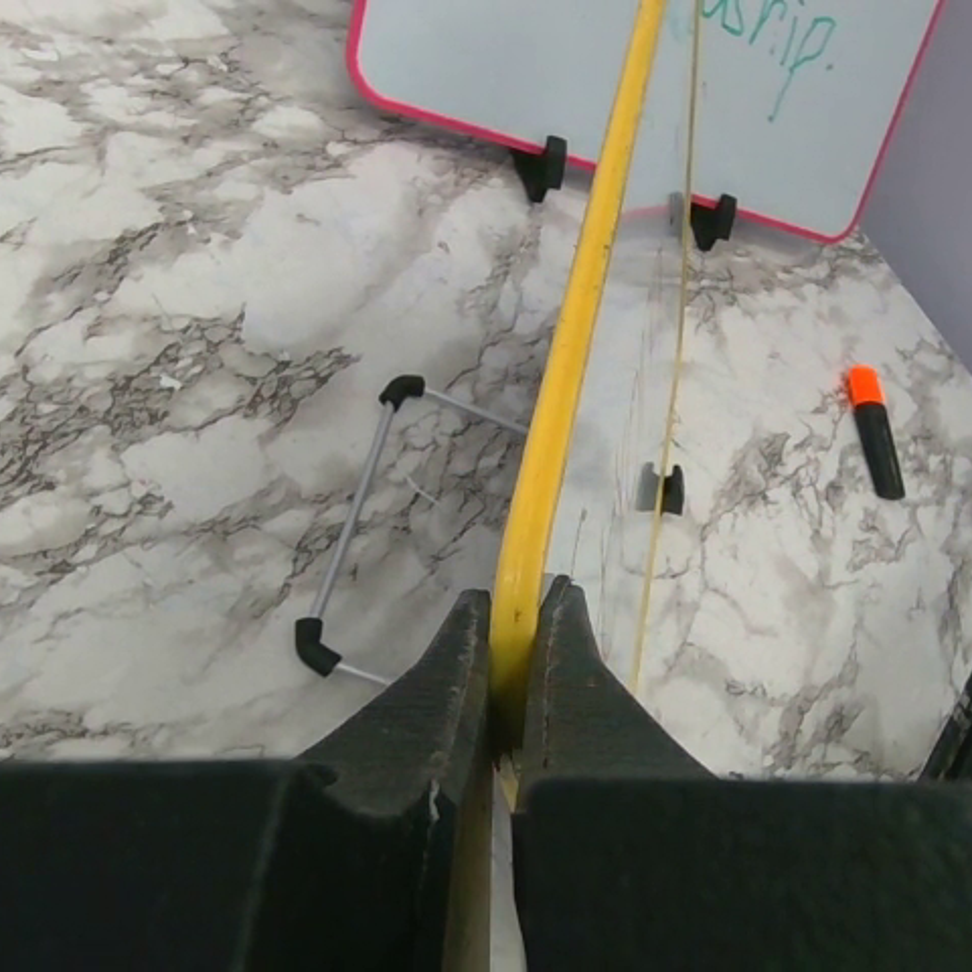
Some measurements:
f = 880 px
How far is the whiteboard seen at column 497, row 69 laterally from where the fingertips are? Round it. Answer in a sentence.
Seen from the wrist camera, the whiteboard seen at column 497, row 69 is offset from the fingertips by 0.03 m left.
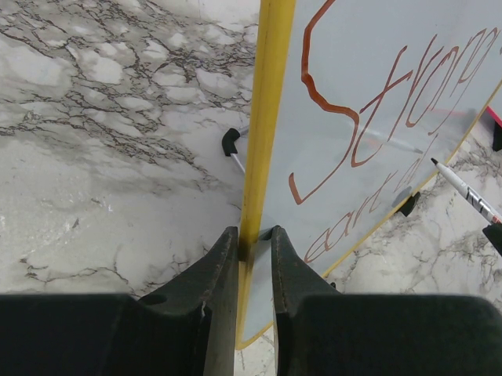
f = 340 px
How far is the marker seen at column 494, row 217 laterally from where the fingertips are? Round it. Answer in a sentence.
Seen from the wrist camera, the marker seen at column 494, row 217 is offset from the fingertips by 0.19 m right.
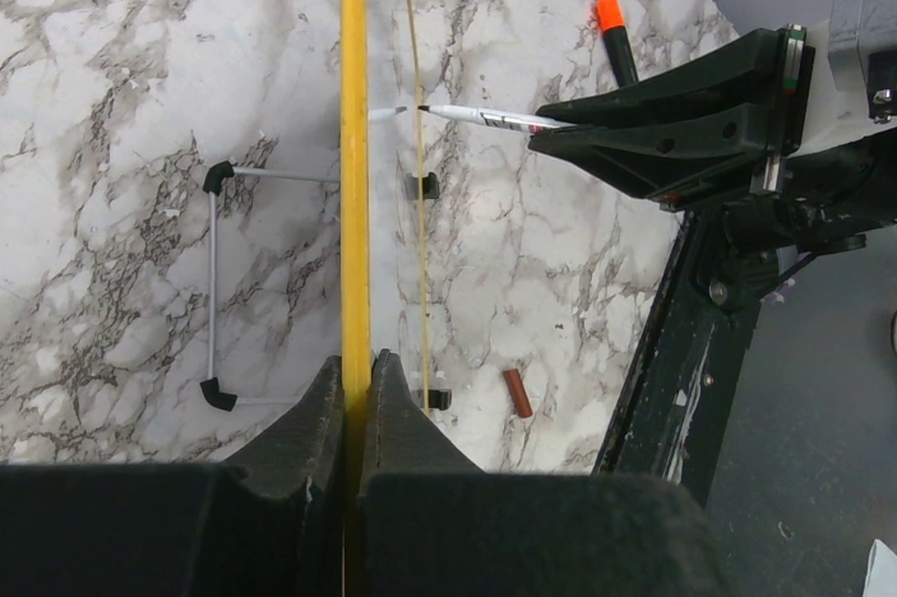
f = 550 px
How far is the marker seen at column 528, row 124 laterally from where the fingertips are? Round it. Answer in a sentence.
Seen from the wrist camera, the marker seen at column 528, row 124 is offset from the fingertips by 0.09 m right.
